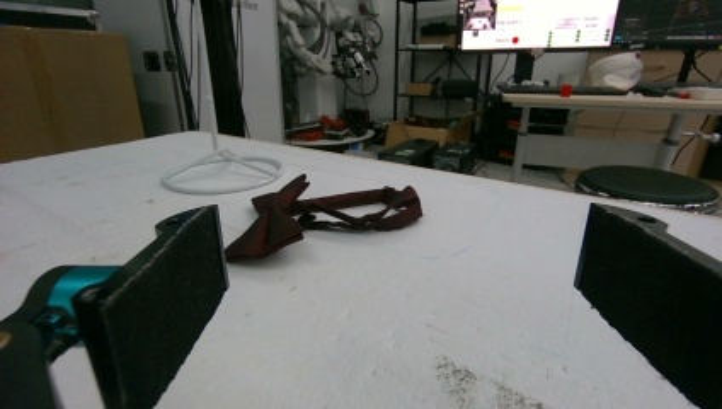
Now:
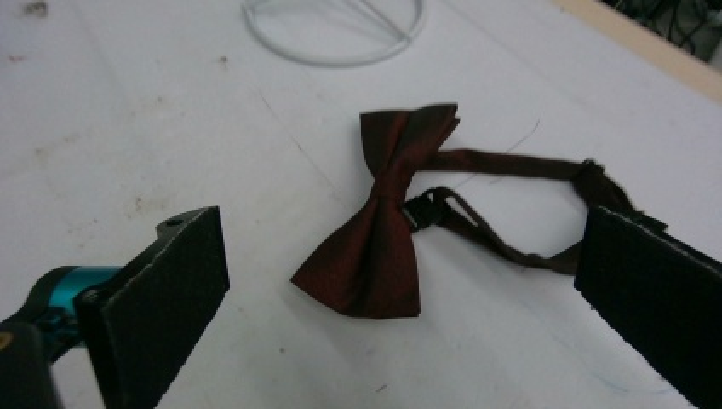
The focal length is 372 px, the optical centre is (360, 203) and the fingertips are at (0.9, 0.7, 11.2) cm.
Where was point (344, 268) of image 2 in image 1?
[257, 239]
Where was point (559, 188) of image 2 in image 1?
[377, 205]
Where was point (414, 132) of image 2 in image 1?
[284, 191]
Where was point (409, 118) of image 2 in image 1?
[280, 190]
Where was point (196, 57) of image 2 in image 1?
[129, 202]
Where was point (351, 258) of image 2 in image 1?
[260, 233]
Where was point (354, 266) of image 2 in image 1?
[262, 235]
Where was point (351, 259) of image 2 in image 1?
[260, 234]
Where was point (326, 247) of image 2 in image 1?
[244, 235]
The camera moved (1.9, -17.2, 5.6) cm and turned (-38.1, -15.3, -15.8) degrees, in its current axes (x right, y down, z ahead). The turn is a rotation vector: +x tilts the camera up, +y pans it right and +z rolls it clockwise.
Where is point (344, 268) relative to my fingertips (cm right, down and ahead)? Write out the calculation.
Same point in image 1: (257, 239)
Lens distortion: small
Without the rotation = (257, 239) rotated by (38.1, 15.3, 15.8) degrees = (384, -51)
Disparity in y = -51 - 268 = -319 px
Pixels from centre = -51 - 203 = -254 px
Depth = (focal length * move down - pixels from centre * move ahead) / disparity = (372 * (-17.2) - (-254) * 5.6) / (-319) = (-6398.4 - (-1422.4)) / (-319) = -4976 / (-319) = 15.6 cm
Right of the camera = (x - centre x) * depth / focal length = (344 - 360) * 15.6 / 372 = -0.7 cm
Down from the camera = (y - centre y) * depth / focal length = (268 - 203) * 15.6 / 372 = 2.7 cm
Offset = (right, down, depth) - fingertips = (-0.7, 2.7, 15.6) - (0.9, 0.7, 11.2) = (-1.6, 2.0, 4.4) cm
Would closing now pinch that exact spot? no
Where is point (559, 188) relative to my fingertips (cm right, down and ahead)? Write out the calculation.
Same point in image 1: (377, 205)
Lens distortion: small
Without the rotation = (377, 205) rotated by (38.1, 15.3, 15.8) degrees = (543, -68)
Disparity in y = -68 - 188 = -256 px
Pixels from centre = -68 - 203 = -271 px
Depth = (focal length * move down - pixels from centre * move ahead) / disparity = (372 * (-17.2) - (-271) * 5.6) / (-256) = (-6398.4 - (-1517.6)) / (-256) = -4880.8 / (-256) = 19.1 cm
Right of the camera = (x - centre x) * depth / focal length = (559 - 360) * 19.1 / 372 = 10.2 cm
Down from the camera = (y - centre y) * depth / focal length = (188 - 203) * 19.1 / 372 = -0.8 cm
Offset = (right, down, depth) - fingertips = (10.2, -0.8, 19.1) - (0.9, 0.7, 11.2) = (9.3, -1.5, 7.9) cm
Would closing now pinch that exact spot? no
